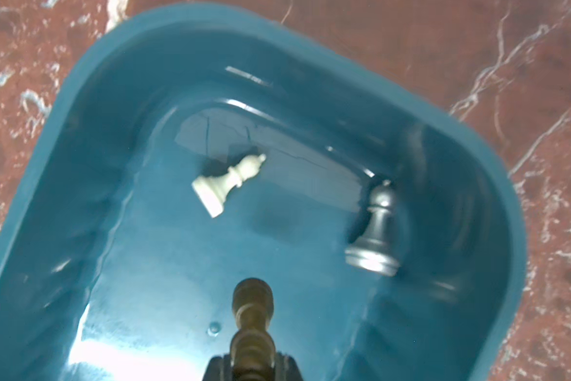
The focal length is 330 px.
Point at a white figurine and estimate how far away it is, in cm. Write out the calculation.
Position in the image: (210, 187)
Endpoints: (201, 200), (266, 158)
Size in the image = √((266 − 201)² + (200 − 158)²) = 77 px
True size ≈ 3.7 cm
Distance = focal length × true size ÷ size in the image = 330 × 3.7 ÷ 77 = 15.9 cm
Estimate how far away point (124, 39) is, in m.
0.104
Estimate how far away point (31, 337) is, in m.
0.152
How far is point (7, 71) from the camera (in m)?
0.166
